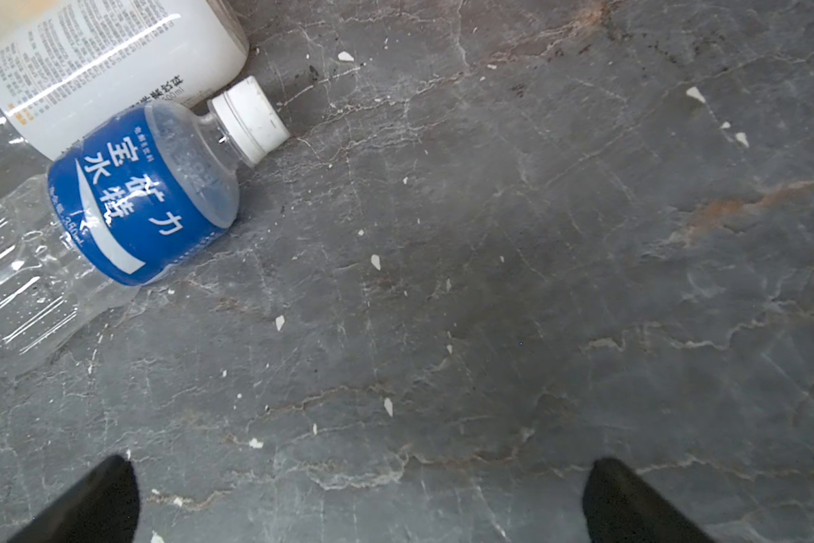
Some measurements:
Prompt: Suppose the white cap at pixel (244, 109) moved straight down the image without any sideways drift. Would it end up in the right half of the frame?
Response: no

Prompt: Reading the photo row by row from the top, which of the white cap at pixel (244, 109) or the bottle at pixel (134, 198) would you reach first?
Response: the white cap

Prompt: Treating the image as a 2D array with row 0 at the bottom, is the bottle at pixel (134, 198) in a higher-numbered row than the white cap at pixel (244, 109)?
Response: no

